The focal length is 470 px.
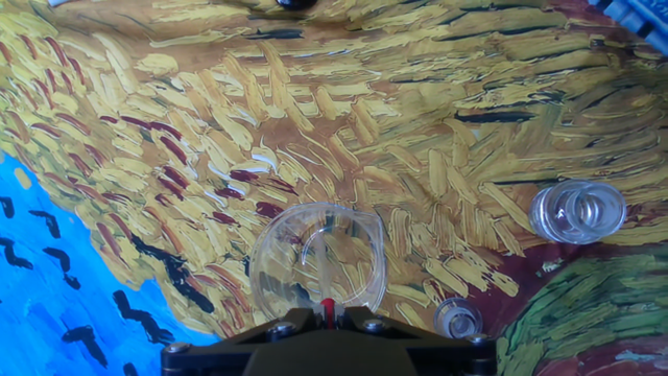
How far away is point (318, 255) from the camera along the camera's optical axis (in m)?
0.397

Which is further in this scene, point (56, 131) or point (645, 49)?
point (56, 131)

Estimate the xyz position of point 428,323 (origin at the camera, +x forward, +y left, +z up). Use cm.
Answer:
(38.4, -7.4, -11.3)

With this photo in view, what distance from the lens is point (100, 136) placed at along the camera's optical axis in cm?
43.0

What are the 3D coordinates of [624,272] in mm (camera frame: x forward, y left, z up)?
(374, -227, -70)

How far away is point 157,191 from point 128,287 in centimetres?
8.6

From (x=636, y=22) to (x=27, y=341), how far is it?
23.13 inches

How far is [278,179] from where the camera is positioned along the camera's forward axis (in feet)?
1.342

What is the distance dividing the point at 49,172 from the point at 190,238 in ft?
0.483

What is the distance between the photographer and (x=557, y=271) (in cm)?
37.9

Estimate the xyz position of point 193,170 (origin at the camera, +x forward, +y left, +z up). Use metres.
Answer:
(0.417, 0.127, 0.012)

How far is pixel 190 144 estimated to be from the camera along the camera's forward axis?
0.420 metres

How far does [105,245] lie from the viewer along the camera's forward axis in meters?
0.419

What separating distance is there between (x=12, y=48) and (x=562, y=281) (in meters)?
0.533

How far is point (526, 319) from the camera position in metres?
0.377

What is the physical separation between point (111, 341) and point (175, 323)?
59mm

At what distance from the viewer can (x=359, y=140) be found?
40.5cm

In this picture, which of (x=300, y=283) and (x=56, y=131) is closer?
(x=300, y=283)

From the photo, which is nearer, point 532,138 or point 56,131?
point 532,138

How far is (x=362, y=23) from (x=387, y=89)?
0.063 metres

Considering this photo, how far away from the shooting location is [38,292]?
41.9 centimetres
